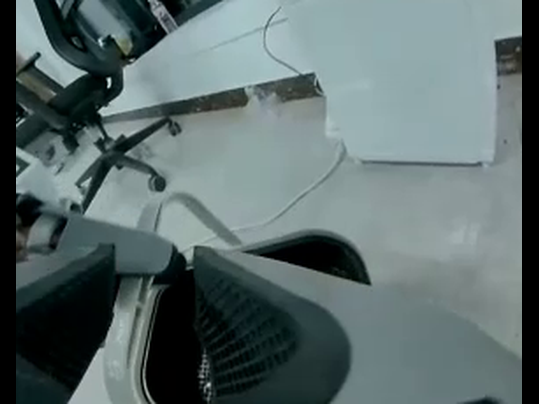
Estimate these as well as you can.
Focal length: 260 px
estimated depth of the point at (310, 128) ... 81.0 cm.
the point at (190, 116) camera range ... 126.1 cm.
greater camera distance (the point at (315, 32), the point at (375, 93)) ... The point at (375, 93).
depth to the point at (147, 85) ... 124.5 cm.
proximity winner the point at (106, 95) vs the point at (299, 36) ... The point at (299, 36).
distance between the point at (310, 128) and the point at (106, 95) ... 74.2 cm.
